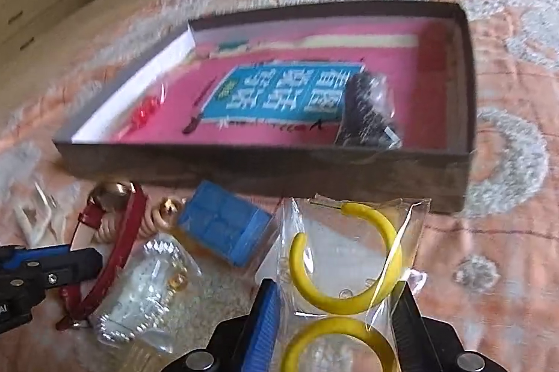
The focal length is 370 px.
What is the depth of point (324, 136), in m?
0.240
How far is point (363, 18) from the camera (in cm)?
33.7
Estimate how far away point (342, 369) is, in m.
0.146
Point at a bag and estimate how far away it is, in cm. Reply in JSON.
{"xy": [368, 106], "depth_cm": 20.2}
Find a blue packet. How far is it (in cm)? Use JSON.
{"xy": [224, 229], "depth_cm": 17.6}
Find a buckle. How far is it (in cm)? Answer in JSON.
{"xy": [121, 244], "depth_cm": 17.8}
